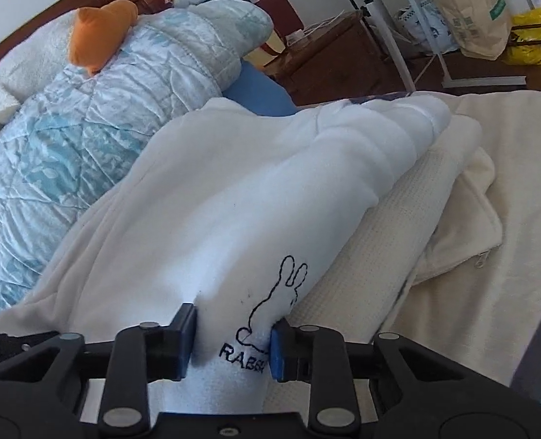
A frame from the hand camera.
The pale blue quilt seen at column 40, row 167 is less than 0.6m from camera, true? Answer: Yes
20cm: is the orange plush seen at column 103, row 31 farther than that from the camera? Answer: Yes
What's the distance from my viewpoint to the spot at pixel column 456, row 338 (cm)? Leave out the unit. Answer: 24.8
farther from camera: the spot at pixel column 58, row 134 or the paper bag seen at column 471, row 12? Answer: paper bag seen at column 471, row 12
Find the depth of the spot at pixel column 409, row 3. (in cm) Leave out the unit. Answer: 130.0
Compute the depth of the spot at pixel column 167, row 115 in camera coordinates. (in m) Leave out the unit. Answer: 0.417
